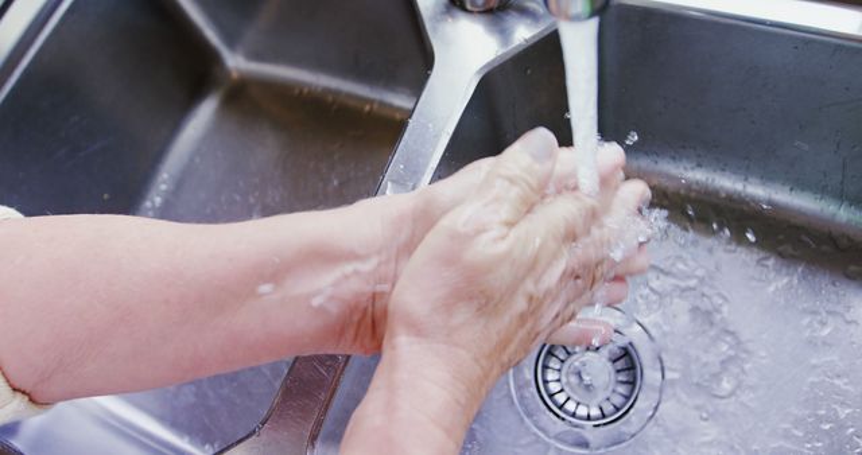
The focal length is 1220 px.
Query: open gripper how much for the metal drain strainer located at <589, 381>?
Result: Close to 0.078 m.
